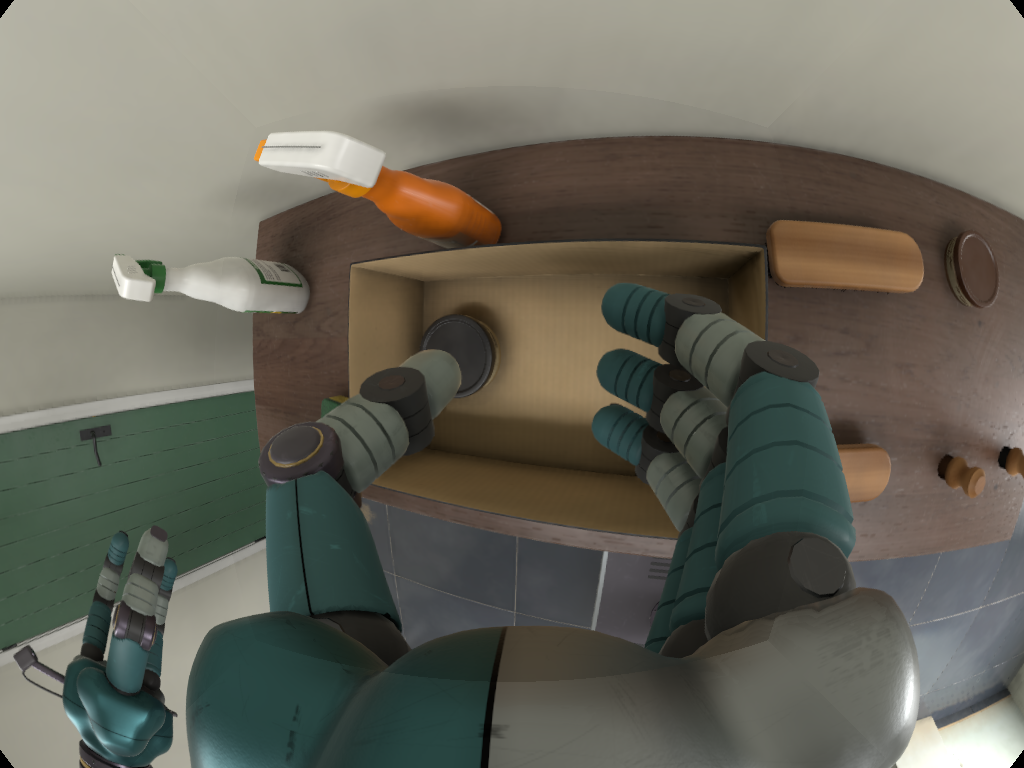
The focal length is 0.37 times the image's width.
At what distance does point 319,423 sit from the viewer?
0.453 feet

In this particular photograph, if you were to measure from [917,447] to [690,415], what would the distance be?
1.155 ft

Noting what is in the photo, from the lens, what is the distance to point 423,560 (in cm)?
149.0

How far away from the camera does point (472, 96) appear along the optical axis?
0.254m

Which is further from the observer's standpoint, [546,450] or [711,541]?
[546,450]

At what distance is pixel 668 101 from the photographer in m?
0.237

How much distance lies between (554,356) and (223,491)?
1851mm

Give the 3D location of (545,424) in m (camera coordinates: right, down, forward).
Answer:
(0.032, 0.039, 0.362)

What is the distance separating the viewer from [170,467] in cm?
113.8

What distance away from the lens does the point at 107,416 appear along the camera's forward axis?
85.8 centimetres

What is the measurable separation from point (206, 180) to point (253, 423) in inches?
63.99

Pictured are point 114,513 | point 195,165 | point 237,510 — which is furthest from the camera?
point 237,510

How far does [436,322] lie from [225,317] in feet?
5.410

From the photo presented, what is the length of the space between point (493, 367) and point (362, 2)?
313mm

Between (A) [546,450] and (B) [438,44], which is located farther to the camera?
(A) [546,450]

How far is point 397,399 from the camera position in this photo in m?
0.155

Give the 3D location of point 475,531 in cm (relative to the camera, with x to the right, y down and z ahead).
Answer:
(-14.0, 56.5, 137.5)

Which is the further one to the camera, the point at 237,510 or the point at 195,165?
the point at 237,510

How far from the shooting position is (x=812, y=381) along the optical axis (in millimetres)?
90

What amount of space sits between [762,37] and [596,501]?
36.2cm

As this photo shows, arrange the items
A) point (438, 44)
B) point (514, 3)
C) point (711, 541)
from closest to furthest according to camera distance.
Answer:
point (711, 541), point (514, 3), point (438, 44)

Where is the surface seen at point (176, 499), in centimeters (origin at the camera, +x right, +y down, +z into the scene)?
(-147.8, 50.9, 115.2)

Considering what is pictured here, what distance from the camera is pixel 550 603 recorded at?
4.253 ft
